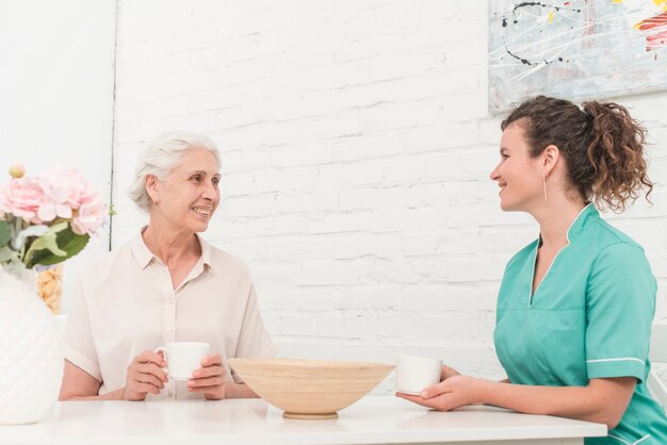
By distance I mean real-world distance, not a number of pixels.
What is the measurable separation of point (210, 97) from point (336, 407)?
1881 mm

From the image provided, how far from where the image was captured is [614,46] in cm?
217

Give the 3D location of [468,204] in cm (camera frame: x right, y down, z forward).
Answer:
(38, -5, 243)

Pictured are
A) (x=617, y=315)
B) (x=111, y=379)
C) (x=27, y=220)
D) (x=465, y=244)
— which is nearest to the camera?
(x=27, y=220)

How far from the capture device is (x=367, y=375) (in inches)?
53.6

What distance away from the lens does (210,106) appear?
3.05 metres

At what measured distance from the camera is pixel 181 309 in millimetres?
2068

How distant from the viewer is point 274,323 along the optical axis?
2801mm

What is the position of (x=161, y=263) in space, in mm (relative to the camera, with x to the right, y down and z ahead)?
(-415, 99, 2102)

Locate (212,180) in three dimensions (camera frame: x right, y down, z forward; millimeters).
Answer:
(-309, -107, 2227)

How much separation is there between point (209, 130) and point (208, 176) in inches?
34.1

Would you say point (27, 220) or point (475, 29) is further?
point (475, 29)

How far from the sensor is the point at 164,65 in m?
3.22

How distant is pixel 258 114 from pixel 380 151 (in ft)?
1.68

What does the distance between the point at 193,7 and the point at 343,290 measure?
122 centimetres

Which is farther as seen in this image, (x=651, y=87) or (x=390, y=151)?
(x=390, y=151)

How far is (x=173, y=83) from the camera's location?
125 inches

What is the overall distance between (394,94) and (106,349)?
1.15m

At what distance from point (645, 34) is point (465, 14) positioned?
0.55m

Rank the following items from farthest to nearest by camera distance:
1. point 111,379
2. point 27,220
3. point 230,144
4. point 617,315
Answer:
point 230,144 → point 111,379 → point 617,315 → point 27,220

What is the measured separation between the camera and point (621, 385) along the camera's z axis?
156cm

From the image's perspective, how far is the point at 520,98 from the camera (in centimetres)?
234
